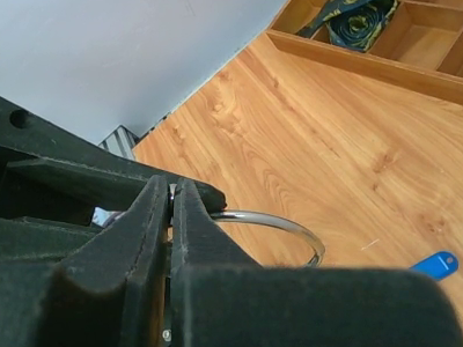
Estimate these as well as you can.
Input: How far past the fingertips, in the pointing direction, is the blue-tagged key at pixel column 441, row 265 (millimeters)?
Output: 95 mm along the approach axis.
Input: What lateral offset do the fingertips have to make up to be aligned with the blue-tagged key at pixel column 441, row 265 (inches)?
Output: 9.6 in to the right, roughly.
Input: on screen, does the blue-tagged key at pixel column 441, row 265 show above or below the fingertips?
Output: In the photo, the blue-tagged key at pixel column 441, row 265 is below the fingertips.
